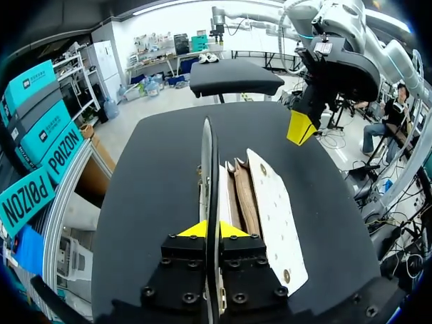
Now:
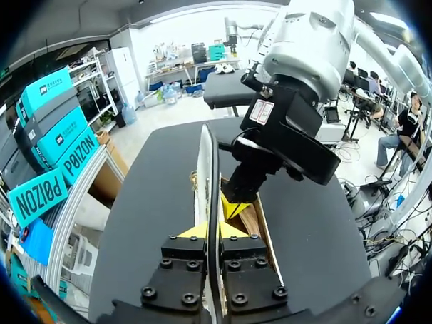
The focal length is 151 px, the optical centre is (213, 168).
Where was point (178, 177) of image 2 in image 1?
[172, 165]
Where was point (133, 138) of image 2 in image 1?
[117, 132]
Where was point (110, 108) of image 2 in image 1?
[92, 103]
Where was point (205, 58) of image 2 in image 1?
[188, 49]
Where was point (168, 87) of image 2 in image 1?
[150, 79]
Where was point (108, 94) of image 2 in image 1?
[90, 89]
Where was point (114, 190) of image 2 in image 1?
[102, 187]
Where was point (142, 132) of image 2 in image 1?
[125, 125]
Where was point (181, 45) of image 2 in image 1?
[163, 36]
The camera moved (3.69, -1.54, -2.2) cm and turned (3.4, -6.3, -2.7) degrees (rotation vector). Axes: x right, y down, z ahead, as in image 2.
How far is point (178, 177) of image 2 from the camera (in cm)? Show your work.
Same point in image 1: (172, 165)
Lens distortion: small
Without the rotation = (172, 165) rotated by (-3.4, 6.3, 2.7) degrees = (189, 172)
Disparity in x = 189 − 178 = 11 px
Pixels from centre = 189 − 213 = -24 px
Depth = (focal length × move right − pixels from centre × move ahead) ÷ disparity = (151 × 3.69 − (-24) × (-2.2)) ÷ 11 = (557.19 − 52.8) ÷ 11 = 504.39 ÷ 11 = 45.9 cm
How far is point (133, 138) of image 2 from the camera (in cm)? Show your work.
Same point in image 1: (117, 132)
Lens distortion: too large to triangulate
Depth ≈ 245.3 cm
